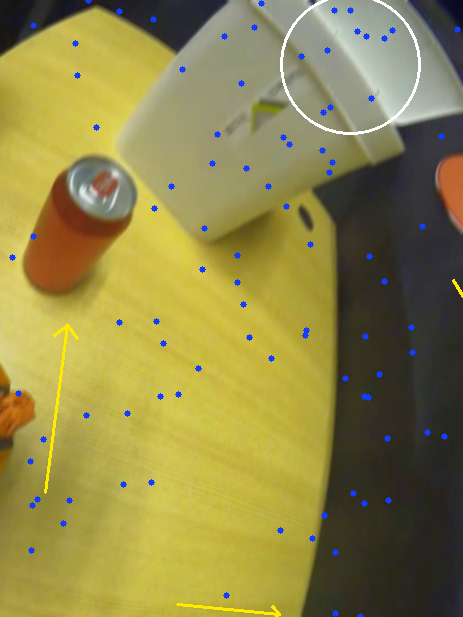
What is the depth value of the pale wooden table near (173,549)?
approx. 10.1 inches
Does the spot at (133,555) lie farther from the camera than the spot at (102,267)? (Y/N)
N
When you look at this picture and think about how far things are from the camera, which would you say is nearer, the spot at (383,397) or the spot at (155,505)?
the spot at (155,505)
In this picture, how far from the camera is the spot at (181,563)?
approx. 10.2 inches
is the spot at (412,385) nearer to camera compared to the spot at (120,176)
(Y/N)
N
